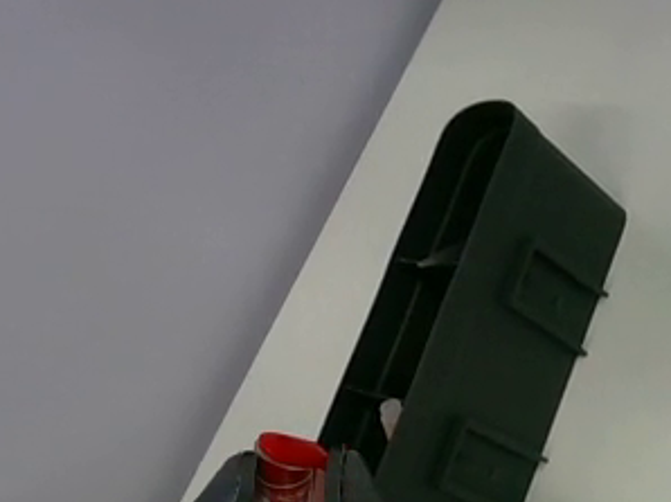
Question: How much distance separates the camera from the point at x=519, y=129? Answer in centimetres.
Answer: roughly 43 centimetres

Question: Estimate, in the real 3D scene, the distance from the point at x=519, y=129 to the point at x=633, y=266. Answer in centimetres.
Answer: roughly 10 centimetres

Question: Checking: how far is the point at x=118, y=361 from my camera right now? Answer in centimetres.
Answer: roughly 67 centimetres

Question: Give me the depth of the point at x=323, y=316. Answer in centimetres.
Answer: roughly 65 centimetres

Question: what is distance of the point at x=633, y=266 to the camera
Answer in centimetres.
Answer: roughly 46 centimetres

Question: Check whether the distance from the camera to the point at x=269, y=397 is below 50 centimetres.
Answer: no

